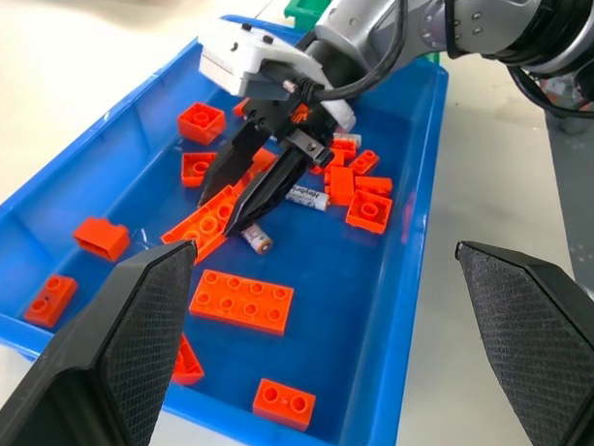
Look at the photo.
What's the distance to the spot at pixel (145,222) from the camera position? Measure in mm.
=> Roughly 275 mm from the viewpoint.
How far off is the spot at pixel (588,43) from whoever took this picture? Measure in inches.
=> The depth is 9.2 in.
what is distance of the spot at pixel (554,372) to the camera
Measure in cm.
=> It's about 6.6 cm away.
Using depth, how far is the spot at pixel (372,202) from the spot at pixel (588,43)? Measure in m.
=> Roughly 0.164 m.
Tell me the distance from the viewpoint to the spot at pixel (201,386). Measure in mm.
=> I'd say 210 mm.
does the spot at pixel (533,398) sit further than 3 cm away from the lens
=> yes
